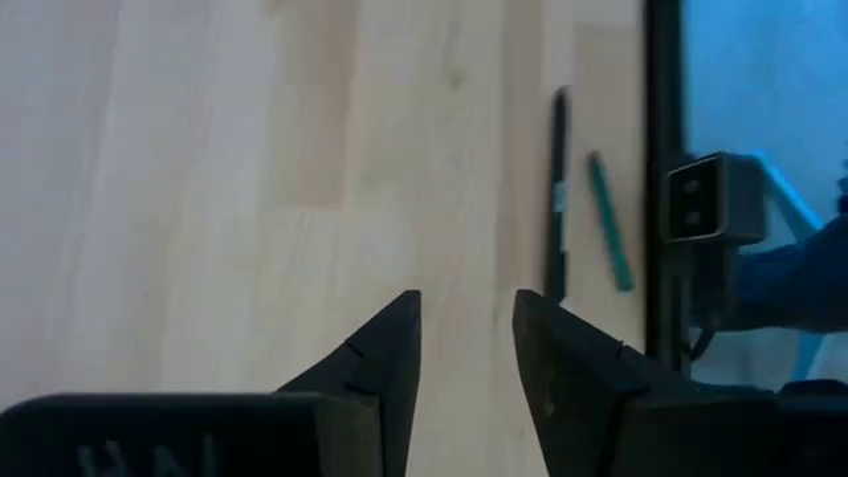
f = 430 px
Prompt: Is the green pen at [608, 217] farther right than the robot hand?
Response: Yep.

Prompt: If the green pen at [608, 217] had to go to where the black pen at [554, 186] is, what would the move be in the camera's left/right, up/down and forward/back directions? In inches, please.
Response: 1.4 in to the left, 0.8 in up, 0.0 in back.

